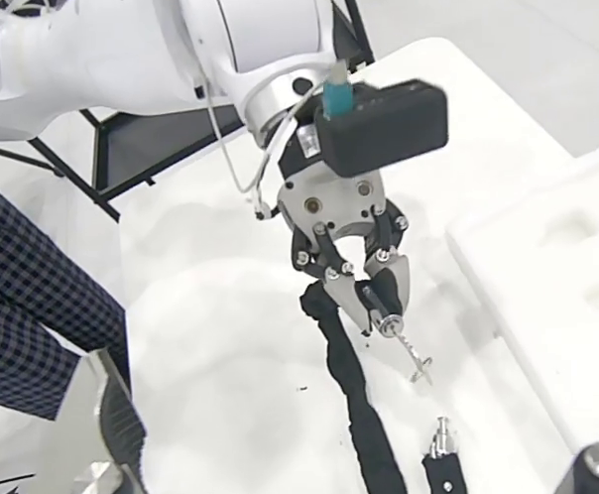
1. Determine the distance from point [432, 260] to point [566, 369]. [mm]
About 200 mm
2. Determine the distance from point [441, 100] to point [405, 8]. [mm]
About 2057 mm
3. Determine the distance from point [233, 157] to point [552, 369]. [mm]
About 591 mm
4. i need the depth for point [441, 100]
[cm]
About 25.0 cm
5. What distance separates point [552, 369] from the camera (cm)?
About 36.5 cm
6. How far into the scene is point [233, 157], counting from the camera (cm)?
About 80.5 cm
